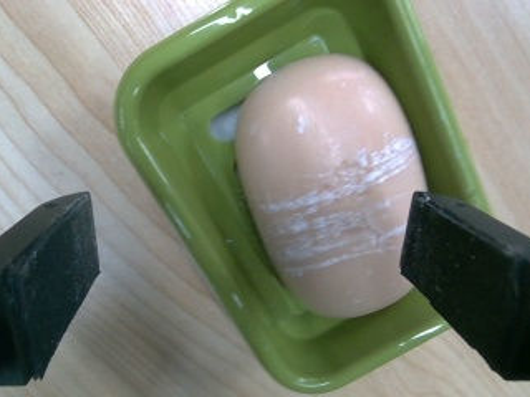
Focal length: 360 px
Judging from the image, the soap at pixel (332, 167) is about 8.8 centimetres long.
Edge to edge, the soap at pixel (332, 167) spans 5.7 centimetres.
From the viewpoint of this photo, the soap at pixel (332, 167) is 10.9 centimetres away.
